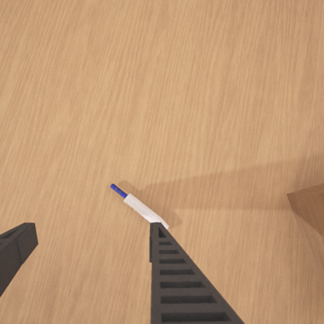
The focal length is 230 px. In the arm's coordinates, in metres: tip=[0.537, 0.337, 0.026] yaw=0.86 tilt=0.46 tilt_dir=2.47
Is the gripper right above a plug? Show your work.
Plug: at (139, 206)
Spot straight below the gripper: (106, 226)
Offset right in the image ≈ 0.024 m
Offset up in the image ≈ 0.014 m
Image right, in the arm's axes = (cos(yaw), sin(yaw)) = (cos(0.86), sin(0.86)) = (0.652, 0.758)
Image up, in the arm's axes = (-sin(yaw), cos(yaw)) = (-0.758, 0.652)
Move = offset right × image right + offset up × image up = 0.024 × (0.652, 0.758) + 0.014 × (-0.758, 0.652) = (0.005, 0.027) m
Target = tip + move = (0.537, 0.337) + (0.005, 0.027) = (0.542, 0.364) m
Length of the move = √(0.005² + 0.027²) = 0.027 m
Lined up (within 0.02 m)? 0.027 ≥ 0.02, so no
